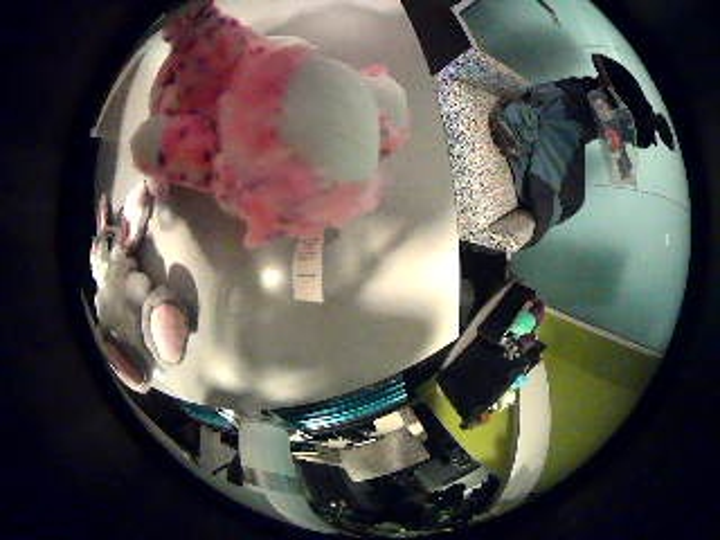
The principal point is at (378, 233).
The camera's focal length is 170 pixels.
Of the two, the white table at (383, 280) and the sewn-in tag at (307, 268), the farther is the white table.
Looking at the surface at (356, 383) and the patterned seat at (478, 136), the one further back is the patterned seat at (478, 136).
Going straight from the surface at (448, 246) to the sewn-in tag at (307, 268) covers 13.6 cm.
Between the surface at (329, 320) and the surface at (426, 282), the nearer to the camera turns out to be the surface at (329, 320).
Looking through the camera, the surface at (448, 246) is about 16.5 cm away.
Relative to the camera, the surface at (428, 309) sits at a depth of 16.8 cm.
